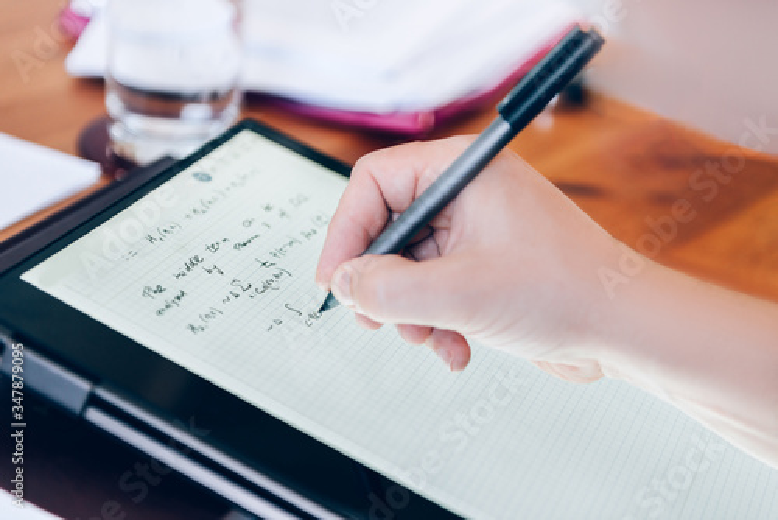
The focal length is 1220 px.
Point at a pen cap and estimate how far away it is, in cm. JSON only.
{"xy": [550, 77], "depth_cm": 37.6}
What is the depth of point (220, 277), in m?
0.417
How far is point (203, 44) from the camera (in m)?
0.561
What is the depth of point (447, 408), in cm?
38.9
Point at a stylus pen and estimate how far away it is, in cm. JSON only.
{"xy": [490, 140], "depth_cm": 38.9}
